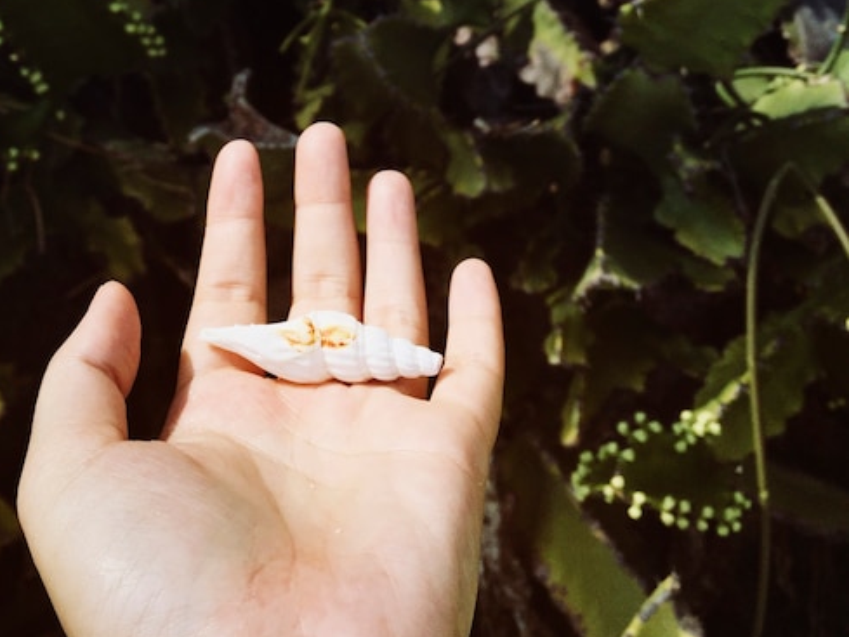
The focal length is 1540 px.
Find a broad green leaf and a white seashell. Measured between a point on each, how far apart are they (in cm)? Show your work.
Broad green leaf: pixel (585, 566), depth ≈ 60.6 cm
White seashell: pixel (325, 349), depth ≈ 54.7 cm
Offset across the image ≈ 14.0 cm
Depth offset = 60.6 - 54.7 = 5.9 cm
Total distance = sqrt(offset across the image^2 + depth offset^2) = sqrt(14.0^2 + 5.9^2) = 15.2 cm
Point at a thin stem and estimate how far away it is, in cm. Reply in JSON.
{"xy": [756, 407], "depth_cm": 55.9}
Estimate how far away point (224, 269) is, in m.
0.58
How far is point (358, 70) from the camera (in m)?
0.64
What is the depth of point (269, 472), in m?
0.53
